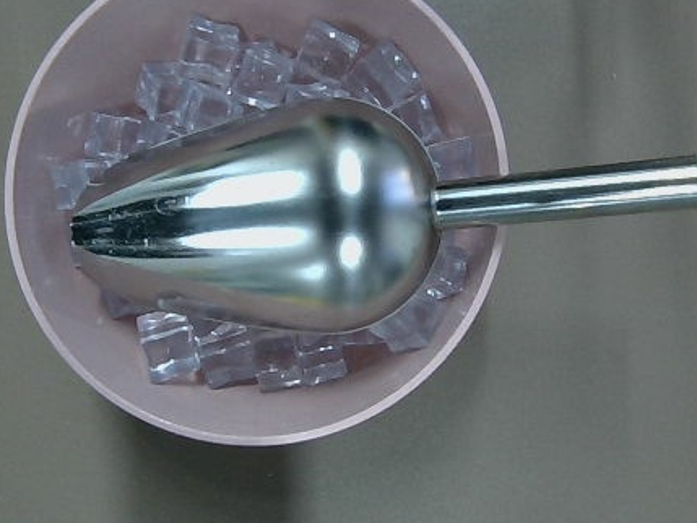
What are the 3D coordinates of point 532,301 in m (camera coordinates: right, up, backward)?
(0.093, -0.020, -0.382)

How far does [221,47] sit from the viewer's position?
1.104ft

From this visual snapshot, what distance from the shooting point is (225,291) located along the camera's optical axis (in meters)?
0.299

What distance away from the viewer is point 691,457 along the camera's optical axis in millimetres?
374

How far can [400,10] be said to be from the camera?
30.9 centimetres

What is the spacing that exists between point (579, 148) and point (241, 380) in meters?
0.205

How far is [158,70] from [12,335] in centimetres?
16.4

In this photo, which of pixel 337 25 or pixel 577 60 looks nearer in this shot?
pixel 337 25

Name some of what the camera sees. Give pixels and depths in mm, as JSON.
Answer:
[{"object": "steel scoop", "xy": [264, 215], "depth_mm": 285}]

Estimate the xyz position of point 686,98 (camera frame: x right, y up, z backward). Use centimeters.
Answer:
(17.1, 8.3, -38.4)

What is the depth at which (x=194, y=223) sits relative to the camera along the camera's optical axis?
292 mm

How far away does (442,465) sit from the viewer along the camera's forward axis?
0.380 meters

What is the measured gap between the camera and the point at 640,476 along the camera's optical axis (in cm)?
37.5

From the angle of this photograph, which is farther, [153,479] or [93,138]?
[153,479]

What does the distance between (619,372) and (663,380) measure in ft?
0.072

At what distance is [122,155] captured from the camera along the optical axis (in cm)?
33.2

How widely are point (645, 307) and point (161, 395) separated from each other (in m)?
0.240
